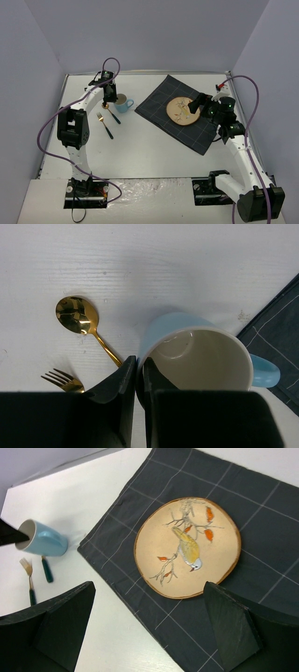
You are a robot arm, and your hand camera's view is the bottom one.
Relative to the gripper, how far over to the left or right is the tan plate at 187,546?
Right by 0.075 m
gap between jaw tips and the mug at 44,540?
0.386 m
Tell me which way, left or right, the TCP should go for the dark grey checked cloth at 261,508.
Right
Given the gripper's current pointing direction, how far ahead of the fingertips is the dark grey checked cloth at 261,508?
0.199 m
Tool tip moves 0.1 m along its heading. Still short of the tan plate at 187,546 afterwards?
Yep
